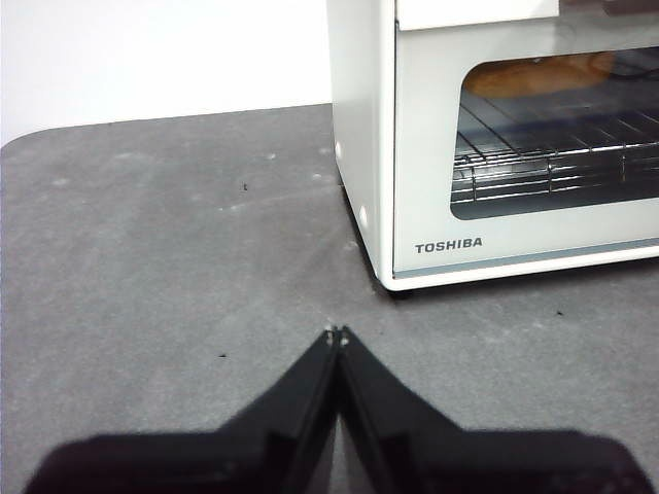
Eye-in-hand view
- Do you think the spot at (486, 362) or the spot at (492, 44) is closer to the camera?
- The spot at (492, 44).
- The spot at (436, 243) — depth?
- 10.3 inches.
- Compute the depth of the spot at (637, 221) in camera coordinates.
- 10.6 inches.
